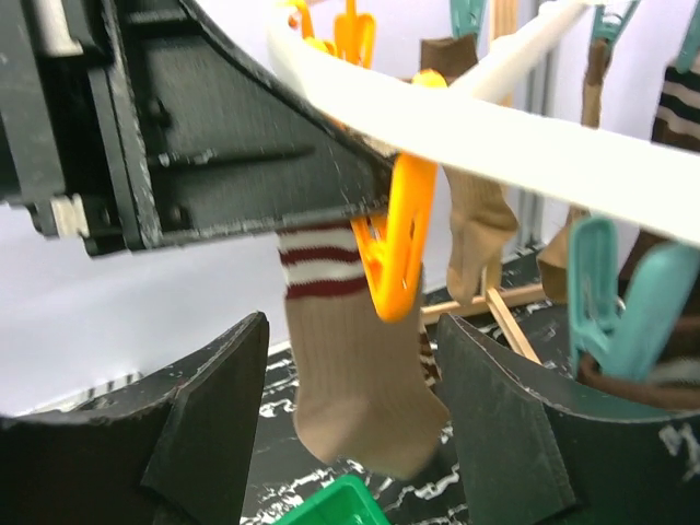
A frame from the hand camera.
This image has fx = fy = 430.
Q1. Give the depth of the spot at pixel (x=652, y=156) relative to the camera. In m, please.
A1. approx. 0.084 m

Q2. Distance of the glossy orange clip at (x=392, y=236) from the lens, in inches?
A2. approx. 5.1 in

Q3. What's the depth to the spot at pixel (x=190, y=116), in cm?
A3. approx. 11.7 cm

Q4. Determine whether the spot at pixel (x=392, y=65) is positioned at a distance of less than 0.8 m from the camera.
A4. yes

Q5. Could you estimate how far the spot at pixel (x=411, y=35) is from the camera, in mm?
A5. approx. 548 mm

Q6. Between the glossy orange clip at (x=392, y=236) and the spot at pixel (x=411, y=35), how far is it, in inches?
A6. approx. 20.1 in

